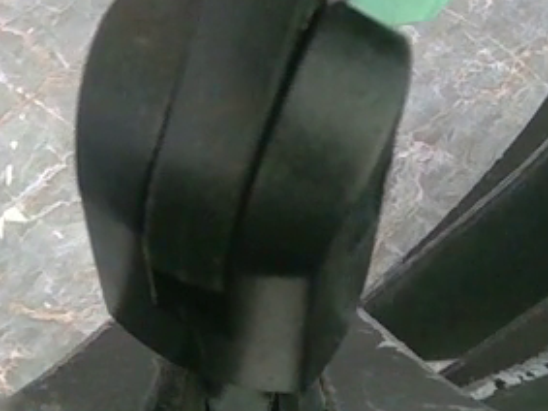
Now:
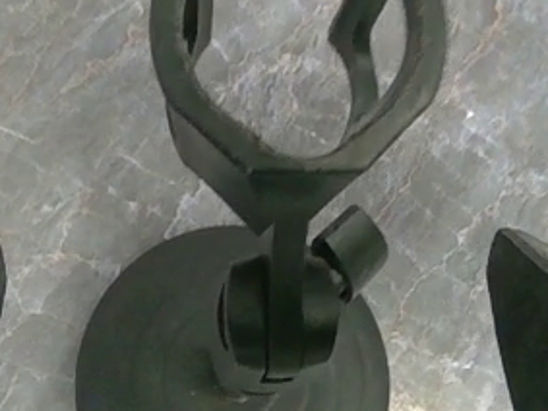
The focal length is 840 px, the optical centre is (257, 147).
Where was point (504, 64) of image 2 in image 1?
out of view
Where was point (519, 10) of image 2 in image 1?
out of view
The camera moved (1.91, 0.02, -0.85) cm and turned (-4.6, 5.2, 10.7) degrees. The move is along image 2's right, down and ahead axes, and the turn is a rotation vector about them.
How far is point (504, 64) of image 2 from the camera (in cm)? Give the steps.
Same point in image 1: out of view, so can't triangulate
Depth ~ 37.1 cm
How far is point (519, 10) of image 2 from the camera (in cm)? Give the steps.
Same point in image 1: out of view, so can't triangulate
Depth ~ 38.1 cm
